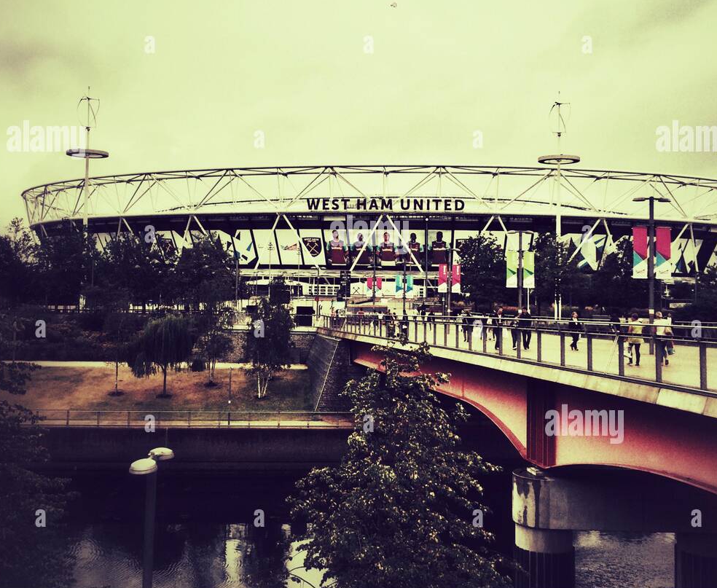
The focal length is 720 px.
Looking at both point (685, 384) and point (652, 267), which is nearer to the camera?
point (685, 384)

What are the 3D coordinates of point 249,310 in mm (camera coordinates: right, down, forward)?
(-10110, 1544, 67442)

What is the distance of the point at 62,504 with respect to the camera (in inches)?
968

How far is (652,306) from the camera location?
23385 millimetres

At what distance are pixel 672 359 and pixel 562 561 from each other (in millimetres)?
7958

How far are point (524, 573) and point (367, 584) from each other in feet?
23.4

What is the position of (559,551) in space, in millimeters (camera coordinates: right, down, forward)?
(5969, 7611, 21608)

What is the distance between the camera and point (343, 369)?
51.3 meters

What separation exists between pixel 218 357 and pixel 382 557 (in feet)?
154

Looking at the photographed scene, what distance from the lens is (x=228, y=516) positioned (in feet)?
112

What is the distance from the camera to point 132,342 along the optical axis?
181 feet

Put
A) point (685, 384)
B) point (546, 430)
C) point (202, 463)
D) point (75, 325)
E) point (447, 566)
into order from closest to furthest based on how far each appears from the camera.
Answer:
point (685, 384) < point (447, 566) < point (546, 430) < point (202, 463) < point (75, 325)

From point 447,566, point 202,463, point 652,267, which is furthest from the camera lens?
point 202,463

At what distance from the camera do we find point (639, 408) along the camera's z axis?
50.1 ft

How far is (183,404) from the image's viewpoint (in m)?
53.2

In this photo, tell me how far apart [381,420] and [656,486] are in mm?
8325

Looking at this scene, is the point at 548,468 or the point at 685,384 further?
the point at 548,468

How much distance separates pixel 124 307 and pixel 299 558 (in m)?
50.4

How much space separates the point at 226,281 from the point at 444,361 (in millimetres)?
46107

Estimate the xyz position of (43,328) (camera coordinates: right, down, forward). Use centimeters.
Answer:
(-2795, 309, 6476)

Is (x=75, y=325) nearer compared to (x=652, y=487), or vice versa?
(x=652, y=487)

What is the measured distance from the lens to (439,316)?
45379 mm

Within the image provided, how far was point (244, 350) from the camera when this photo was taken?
62108 mm
